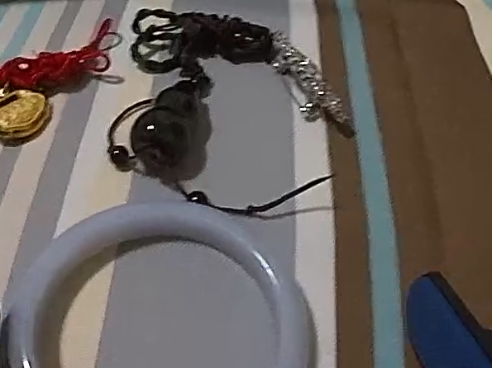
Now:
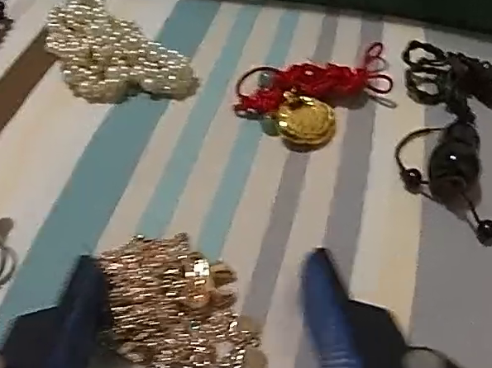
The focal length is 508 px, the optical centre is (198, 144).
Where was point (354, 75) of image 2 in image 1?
[68, 59]
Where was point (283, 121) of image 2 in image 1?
out of view
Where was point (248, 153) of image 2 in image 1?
out of view
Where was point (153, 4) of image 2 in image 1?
out of view
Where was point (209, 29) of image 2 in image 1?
out of view
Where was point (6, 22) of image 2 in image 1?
out of view
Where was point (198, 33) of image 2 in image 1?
out of view
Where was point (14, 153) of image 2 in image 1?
out of view
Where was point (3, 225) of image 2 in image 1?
out of view
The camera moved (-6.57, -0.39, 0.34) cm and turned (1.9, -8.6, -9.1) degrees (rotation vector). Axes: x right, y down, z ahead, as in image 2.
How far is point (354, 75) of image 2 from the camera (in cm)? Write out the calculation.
In image 1: (68, 59)
Lens distortion: too large to triangulate
Depth by eye ~ 16.4 cm
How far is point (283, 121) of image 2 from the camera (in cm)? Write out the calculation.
In image 1: out of view, so can't triangulate
Depth by eye ~ 15.4 cm
